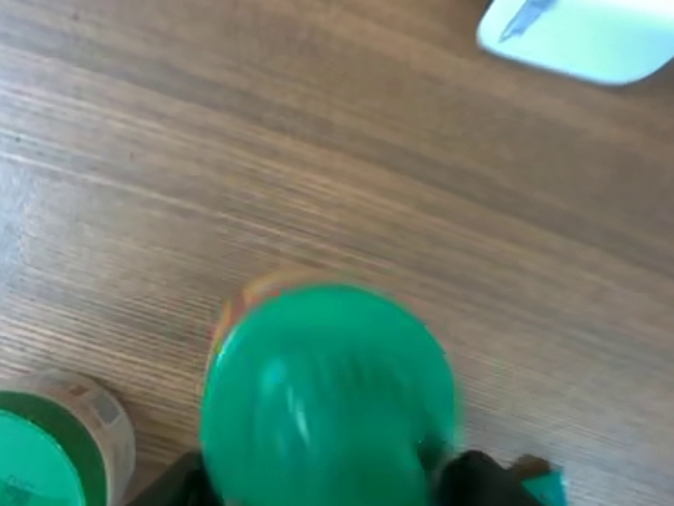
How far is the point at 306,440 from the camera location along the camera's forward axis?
0.084 m

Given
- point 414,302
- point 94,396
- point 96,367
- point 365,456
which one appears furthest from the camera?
point 414,302

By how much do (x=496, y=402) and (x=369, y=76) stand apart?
0.163 meters

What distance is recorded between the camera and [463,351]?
27.1 cm

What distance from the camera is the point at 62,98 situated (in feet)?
0.837

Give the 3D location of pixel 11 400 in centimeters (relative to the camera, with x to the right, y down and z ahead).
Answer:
(-9.8, 4.5, 17.5)

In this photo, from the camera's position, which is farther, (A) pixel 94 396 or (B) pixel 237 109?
(B) pixel 237 109

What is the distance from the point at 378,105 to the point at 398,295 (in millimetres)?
89

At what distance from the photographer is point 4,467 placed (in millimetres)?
161

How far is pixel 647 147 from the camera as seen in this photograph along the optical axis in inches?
11.65

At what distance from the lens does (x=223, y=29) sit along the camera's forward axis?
10.58 inches

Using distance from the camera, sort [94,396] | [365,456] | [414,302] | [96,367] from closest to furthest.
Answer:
1. [365,456]
2. [94,396]
3. [96,367]
4. [414,302]

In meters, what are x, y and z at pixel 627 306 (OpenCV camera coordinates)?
(0.143, 0.026, 0.286)

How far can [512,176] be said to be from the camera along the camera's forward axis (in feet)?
0.928

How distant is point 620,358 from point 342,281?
143 millimetres

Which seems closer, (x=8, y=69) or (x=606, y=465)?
(x=8, y=69)

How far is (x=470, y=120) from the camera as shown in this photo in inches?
11.12

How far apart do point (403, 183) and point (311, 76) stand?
65 mm

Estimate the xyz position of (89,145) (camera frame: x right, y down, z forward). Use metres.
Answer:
(-0.107, -0.046, 0.255)

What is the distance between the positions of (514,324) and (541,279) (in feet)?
0.085

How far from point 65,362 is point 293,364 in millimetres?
193

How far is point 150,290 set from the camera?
25.3 centimetres

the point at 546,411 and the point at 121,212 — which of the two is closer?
the point at 121,212
